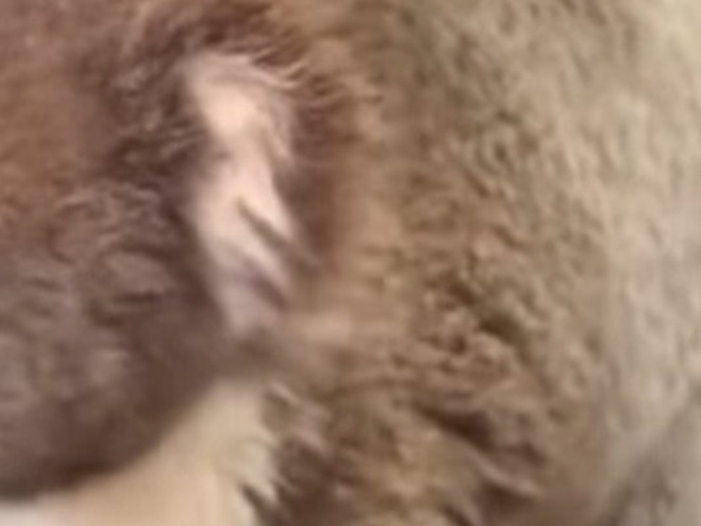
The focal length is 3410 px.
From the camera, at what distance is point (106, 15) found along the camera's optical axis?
1.23 metres

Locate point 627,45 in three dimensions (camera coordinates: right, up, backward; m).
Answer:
(0.12, 0.09, -1.47)

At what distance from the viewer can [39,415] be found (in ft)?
3.98

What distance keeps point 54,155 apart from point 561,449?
1.09 ft

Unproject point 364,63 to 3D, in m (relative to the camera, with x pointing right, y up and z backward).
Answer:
(0.01, 0.08, -1.36)

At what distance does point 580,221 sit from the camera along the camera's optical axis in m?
1.44

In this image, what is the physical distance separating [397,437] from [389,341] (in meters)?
0.04

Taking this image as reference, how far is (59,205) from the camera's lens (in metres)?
1.20

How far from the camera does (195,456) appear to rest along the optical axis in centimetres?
128

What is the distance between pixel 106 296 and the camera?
1210 millimetres

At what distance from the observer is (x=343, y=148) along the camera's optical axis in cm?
124

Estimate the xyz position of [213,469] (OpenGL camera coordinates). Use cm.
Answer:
(-5, -8, -129)

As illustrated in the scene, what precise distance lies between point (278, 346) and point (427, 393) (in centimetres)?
13

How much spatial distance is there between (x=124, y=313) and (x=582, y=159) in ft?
0.98

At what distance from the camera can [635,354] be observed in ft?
4.82

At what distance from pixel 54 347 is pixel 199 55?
0.38ft

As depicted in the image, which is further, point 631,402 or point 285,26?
point 631,402

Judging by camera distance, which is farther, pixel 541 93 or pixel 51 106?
pixel 541 93

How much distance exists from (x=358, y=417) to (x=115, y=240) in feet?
0.58

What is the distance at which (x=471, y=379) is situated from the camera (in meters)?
1.40
